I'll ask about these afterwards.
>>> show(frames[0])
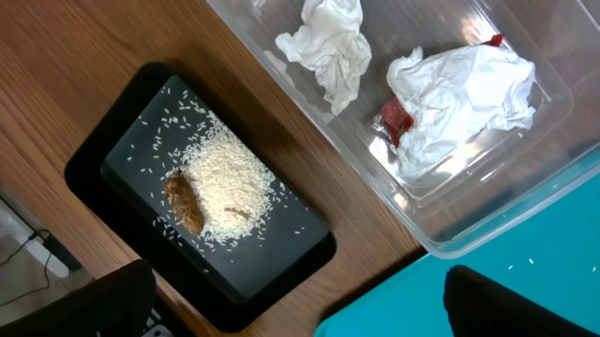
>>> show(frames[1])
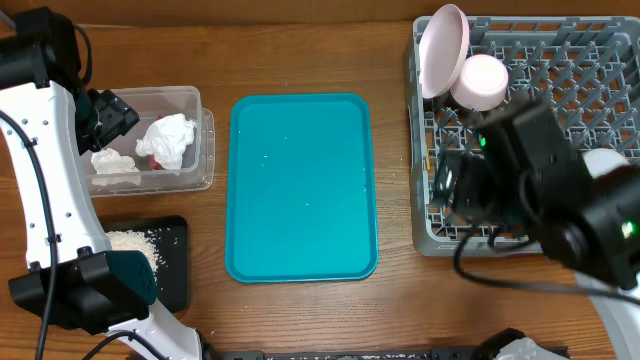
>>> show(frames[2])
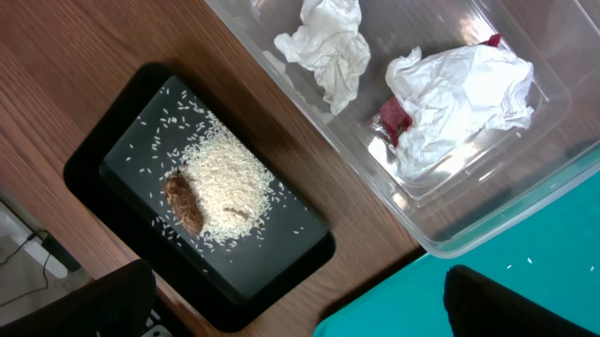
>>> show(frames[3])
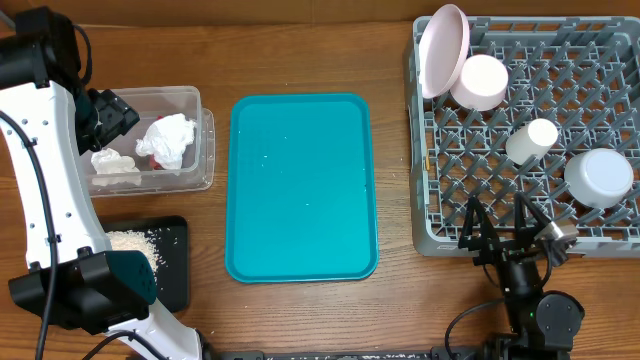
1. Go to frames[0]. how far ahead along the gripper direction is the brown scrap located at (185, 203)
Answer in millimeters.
221 millimetres
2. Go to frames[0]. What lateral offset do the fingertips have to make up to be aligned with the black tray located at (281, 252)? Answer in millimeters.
23 millimetres left
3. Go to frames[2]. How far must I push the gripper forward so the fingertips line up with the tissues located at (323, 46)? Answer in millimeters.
233 millimetres
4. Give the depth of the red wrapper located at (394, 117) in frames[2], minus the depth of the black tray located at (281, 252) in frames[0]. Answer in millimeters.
-87 millimetres
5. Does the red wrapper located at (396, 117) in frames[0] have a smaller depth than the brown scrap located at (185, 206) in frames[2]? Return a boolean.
true
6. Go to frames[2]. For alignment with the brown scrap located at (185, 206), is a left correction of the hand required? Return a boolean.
true
